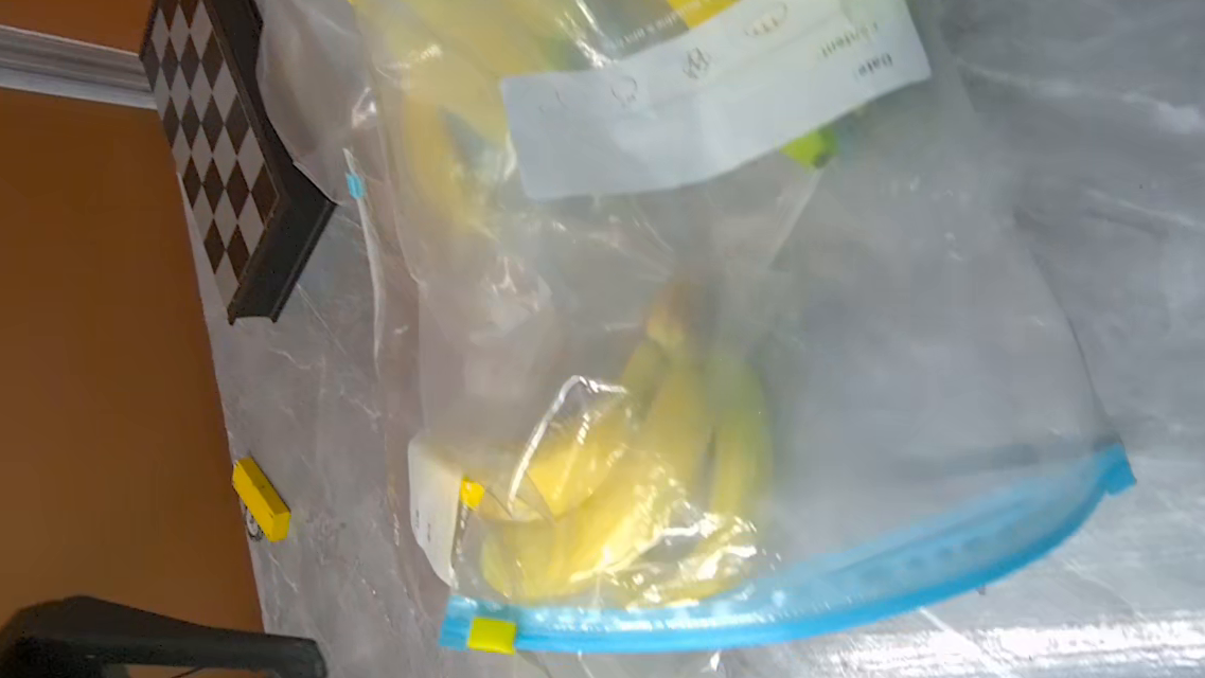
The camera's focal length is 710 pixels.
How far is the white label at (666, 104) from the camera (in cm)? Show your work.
Real span ≈ 13.6 cm
Opposite edges: (518, 166), (906, 4)
Span in pixels = sqrt((906 - 518)^2 + (166 - 4)^2) = 420 px
Depth = focal length * real span / span in pixels = 710 * 13.6 / 420 = 23.0 cm
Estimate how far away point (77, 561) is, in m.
0.680
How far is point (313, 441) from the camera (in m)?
0.635
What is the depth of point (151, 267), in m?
0.792
